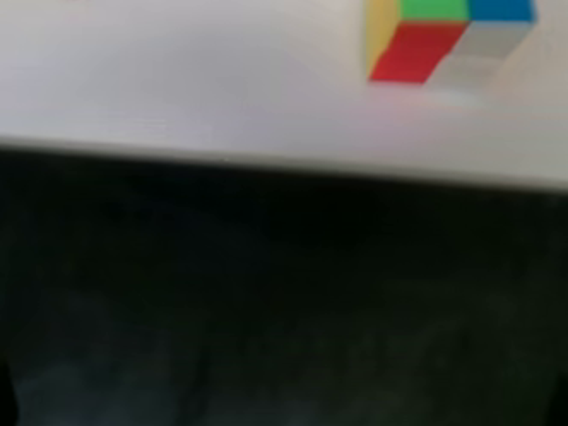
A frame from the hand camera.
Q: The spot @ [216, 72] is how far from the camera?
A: It's about 9.2 inches away.
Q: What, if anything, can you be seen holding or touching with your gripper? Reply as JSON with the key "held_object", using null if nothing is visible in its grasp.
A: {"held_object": null}
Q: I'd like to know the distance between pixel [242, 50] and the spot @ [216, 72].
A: That's roughly 0.6 inches.
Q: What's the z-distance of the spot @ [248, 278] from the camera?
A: Depth: 12.0 inches.
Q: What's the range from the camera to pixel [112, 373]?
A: Estimated at 11.4 inches.
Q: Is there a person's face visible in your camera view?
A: No, there isn't.
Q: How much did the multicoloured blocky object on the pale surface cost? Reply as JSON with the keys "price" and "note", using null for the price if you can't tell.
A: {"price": null, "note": "The price can't be told from the photo."}
